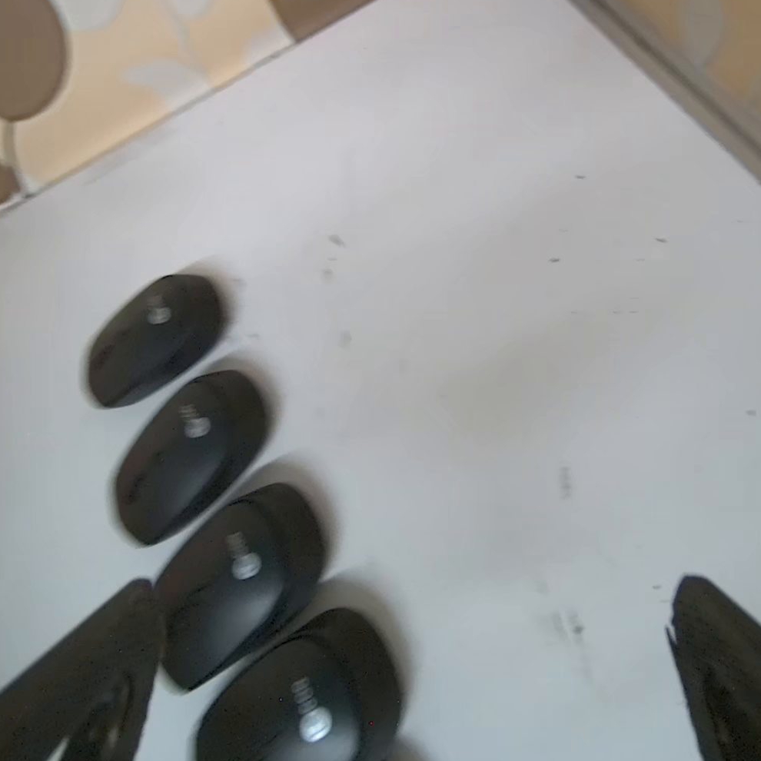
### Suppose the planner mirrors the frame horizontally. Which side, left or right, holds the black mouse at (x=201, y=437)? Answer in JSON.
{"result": "right"}

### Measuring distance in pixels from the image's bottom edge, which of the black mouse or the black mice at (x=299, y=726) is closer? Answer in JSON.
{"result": "the black mice"}

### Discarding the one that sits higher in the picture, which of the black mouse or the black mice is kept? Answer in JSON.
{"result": "the black mice"}

